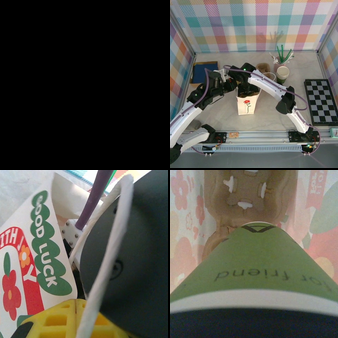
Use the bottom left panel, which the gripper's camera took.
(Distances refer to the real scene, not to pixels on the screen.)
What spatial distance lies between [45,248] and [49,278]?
2.7 centimetres

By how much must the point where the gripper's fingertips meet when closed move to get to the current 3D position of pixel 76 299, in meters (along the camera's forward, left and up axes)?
(-0.006, -0.001, 0.006)

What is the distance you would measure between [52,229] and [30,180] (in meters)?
0.41

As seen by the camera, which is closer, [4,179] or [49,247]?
[49,247]

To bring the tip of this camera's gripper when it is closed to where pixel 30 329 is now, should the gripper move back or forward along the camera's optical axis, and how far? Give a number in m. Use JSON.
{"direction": "back", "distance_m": 0.037}

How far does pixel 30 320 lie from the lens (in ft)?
0.21

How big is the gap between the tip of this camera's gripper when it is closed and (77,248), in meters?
0.05

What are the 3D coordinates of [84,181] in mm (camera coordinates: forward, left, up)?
(667, -4, 353)

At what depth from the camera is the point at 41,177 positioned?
18.44 inches

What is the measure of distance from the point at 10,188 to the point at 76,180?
334mm

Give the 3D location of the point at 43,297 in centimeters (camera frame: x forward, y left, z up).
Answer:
(11.2, 3.4, -3.6)

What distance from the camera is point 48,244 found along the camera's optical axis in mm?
116

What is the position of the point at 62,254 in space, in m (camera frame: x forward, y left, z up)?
(0.109, 0.018, -0.001)

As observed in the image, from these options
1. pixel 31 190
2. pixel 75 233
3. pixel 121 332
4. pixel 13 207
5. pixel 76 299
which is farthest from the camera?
pixel 31 190

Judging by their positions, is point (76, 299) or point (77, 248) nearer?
point (76, 299)

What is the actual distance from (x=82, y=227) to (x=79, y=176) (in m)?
0.62

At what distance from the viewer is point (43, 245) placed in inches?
4.69

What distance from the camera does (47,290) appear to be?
110mm

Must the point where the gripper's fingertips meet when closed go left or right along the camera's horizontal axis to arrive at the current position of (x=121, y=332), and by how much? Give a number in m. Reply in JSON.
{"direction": "right", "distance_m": 0.021}

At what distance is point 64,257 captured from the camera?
10.8 cm

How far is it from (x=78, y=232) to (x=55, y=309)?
0.269ft

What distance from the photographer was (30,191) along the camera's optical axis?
1.384 feet

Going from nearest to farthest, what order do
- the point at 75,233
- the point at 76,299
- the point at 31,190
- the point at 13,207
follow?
the point at 76,299 → the point at 75,233 → the point at 13,207 → the point at 31,190

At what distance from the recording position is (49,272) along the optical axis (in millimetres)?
112

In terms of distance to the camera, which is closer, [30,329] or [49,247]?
[30,329]

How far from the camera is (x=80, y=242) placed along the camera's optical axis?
0.12 m
